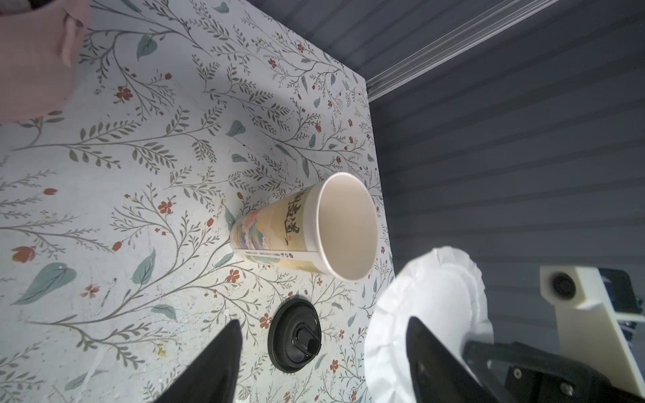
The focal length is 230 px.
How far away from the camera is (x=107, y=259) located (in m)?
0.20

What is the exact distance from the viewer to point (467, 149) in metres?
0.50

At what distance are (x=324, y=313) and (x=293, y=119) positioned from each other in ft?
1.03

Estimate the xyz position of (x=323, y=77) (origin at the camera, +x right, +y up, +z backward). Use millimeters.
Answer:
(3, 242, -470)

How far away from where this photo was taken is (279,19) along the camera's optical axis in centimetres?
40.5

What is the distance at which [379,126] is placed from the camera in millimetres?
643

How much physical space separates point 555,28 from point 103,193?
27.91 inches

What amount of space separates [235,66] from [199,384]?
36.0 cm

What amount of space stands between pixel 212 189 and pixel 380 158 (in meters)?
0.48

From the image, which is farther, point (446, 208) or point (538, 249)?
point (446, 208)

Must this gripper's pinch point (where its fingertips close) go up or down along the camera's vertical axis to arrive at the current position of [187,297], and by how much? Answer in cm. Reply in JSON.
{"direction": "down", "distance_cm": 4.6}

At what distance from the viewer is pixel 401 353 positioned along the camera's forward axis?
0.14 m

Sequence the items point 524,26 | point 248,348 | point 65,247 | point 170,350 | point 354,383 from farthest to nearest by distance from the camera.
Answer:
1. point 524,26
2. point 354,383
3. point 248,348
4. point 170,350
5. point 65,247

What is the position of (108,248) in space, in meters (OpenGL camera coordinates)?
(-0.192, -0.039, -0.203)

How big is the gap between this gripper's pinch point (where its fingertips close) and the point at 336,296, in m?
0.33

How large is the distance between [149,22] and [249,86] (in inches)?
4.79

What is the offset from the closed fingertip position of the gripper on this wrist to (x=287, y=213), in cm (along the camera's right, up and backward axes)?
(-3.0, 4.1, -10.0)

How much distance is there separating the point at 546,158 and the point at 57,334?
2.261ft

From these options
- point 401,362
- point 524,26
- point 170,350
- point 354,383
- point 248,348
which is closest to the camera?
point 401,362

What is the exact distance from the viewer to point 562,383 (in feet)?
0.47

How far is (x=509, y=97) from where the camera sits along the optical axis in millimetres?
451

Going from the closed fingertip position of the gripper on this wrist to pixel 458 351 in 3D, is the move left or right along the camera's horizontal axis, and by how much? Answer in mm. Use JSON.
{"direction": "right", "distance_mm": 100}

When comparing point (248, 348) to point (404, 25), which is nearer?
point (248, 348)

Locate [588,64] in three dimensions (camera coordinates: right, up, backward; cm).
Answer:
(44.9, 21.5, -37.9)

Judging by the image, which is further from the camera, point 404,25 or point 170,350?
point 404,25

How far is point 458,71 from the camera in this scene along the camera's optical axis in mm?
509

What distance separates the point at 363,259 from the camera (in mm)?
203
